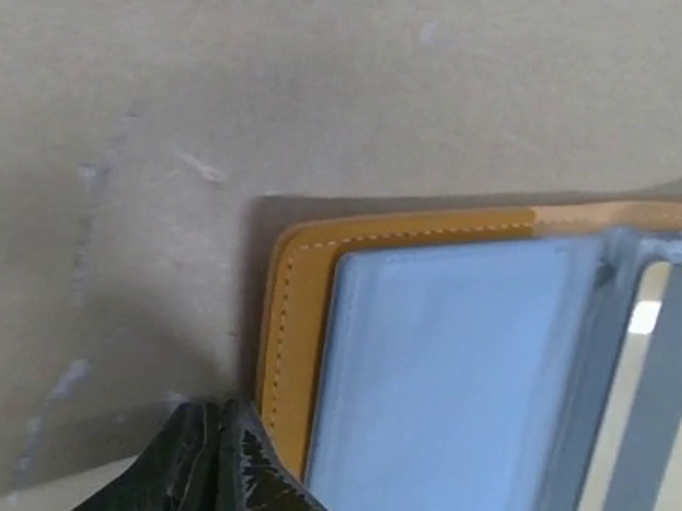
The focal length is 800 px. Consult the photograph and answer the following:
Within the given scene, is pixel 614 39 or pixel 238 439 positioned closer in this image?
pixel 238 439

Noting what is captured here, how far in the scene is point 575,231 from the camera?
0.169 metres

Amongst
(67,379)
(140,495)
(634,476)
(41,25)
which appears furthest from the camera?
(634,476)

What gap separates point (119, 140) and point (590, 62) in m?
0.093

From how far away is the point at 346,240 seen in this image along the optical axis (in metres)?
0.145

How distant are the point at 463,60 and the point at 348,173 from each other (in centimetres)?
2.9

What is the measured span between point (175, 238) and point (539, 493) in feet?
0.350

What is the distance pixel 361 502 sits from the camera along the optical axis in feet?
0.542

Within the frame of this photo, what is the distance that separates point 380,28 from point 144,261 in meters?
0.056

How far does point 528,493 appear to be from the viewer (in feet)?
0.608

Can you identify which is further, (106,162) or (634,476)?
(634,476)

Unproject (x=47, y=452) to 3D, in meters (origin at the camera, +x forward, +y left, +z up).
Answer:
(0.137, 0.053, -0.035)

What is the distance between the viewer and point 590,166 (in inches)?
6.77

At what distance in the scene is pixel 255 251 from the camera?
0.467 feet

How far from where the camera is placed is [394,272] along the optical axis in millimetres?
149

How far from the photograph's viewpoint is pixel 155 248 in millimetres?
133

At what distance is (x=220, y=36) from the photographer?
126 millimetres

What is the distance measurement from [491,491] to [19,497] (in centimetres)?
10.1

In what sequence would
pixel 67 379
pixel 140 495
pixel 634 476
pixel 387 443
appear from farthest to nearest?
1. pixel 634 476
2. pixel 387 443
3. pixel 67 379
4. pixel 140 495

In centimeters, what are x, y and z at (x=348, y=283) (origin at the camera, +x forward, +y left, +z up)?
(14.5, -0.1, -0.5)

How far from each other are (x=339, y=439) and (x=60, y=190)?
0.238 feet

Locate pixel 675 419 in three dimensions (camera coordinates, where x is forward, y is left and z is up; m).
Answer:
(0.184, -0.074, -0.037)
